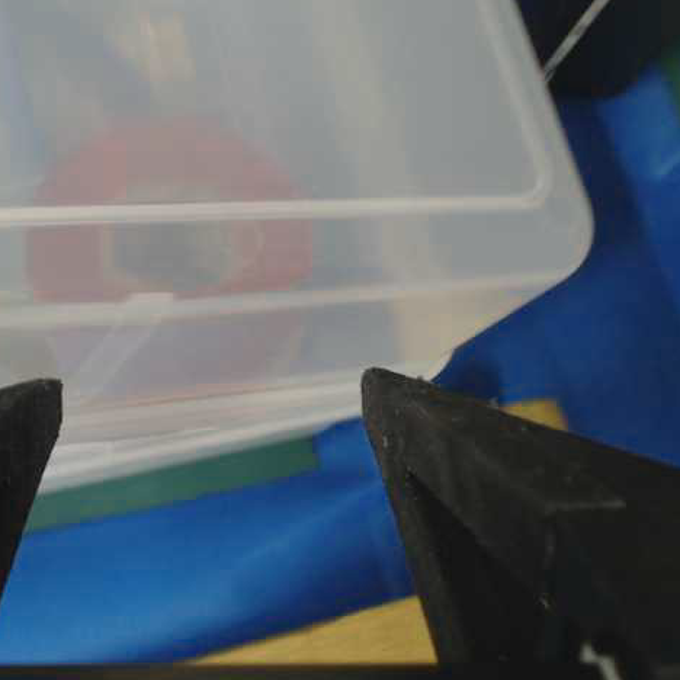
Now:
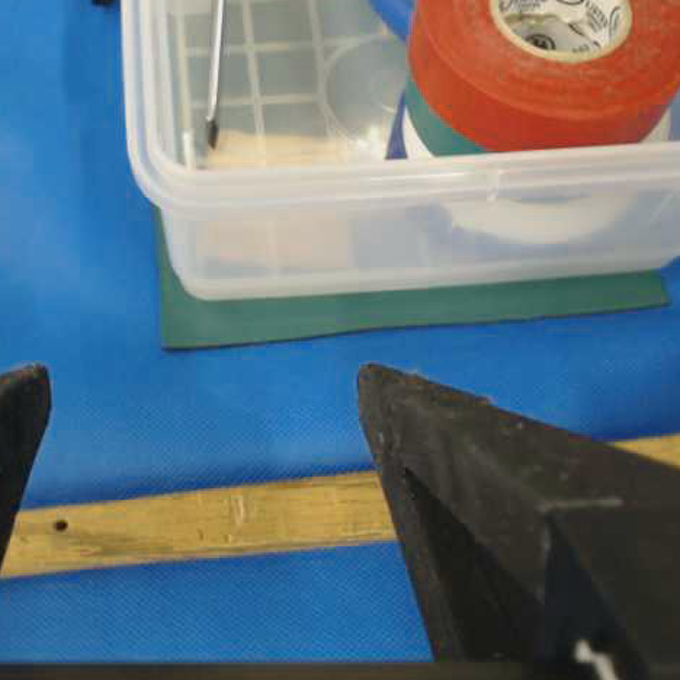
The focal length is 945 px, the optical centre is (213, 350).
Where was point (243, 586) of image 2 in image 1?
out of view
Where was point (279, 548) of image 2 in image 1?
out of view
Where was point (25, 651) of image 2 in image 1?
out of view
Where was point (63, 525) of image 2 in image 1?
out of view
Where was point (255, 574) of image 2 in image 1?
out of view
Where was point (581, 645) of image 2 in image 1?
on the gripper
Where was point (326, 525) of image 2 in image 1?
out of view
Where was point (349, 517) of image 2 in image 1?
out of view
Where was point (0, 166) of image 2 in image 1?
out of view
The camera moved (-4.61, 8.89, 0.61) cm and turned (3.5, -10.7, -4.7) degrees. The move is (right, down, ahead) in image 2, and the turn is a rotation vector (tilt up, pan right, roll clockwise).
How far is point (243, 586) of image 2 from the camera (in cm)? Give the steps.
Same point in image 1: out of view, so can't triangulate
Depth ≈ 26.7 cm
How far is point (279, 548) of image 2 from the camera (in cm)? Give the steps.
Same point in image 1: out of view, so can't triangulate
Depth ≈ 26.6 cm
